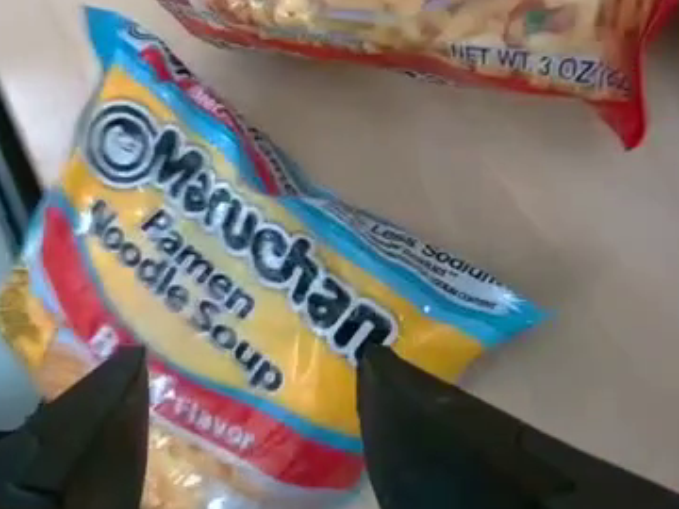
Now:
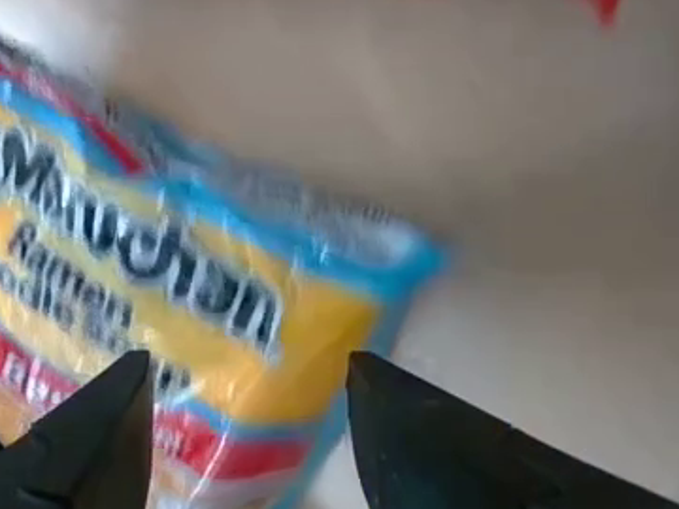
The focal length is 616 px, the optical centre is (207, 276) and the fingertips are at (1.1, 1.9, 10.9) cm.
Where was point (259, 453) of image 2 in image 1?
[324, 465]
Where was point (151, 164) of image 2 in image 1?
[285, 192]
